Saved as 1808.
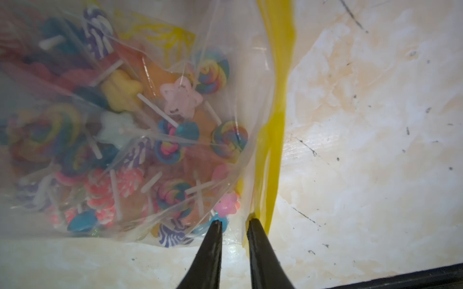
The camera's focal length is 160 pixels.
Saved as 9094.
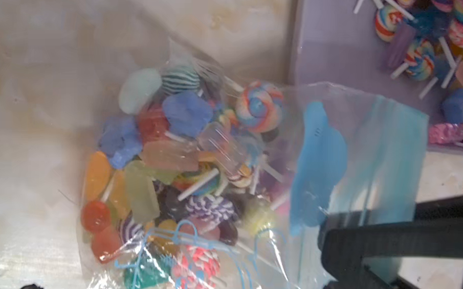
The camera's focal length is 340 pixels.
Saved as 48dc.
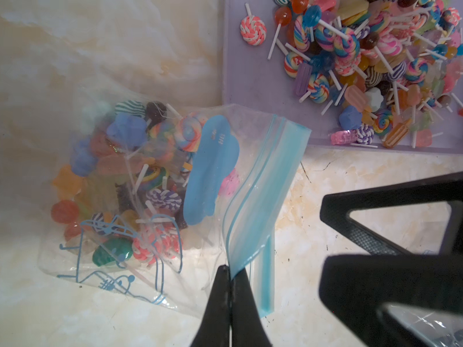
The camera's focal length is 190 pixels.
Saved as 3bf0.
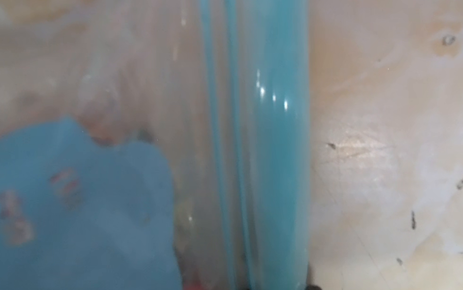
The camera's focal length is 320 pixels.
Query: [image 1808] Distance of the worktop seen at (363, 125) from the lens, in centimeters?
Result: 11.3
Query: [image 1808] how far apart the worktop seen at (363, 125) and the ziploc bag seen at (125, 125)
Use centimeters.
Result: 15.9
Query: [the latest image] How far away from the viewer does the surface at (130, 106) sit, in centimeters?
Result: 7.4
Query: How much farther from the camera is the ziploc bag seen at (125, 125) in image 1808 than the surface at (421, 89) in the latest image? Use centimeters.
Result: 2.8
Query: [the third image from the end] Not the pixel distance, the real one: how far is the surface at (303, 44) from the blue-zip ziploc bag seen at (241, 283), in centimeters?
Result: 13.1
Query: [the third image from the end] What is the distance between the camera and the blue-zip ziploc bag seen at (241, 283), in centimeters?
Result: 16.6
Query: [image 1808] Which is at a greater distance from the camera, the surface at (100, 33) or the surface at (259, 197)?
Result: surface at (259, 197)
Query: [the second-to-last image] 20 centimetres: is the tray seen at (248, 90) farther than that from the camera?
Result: nope
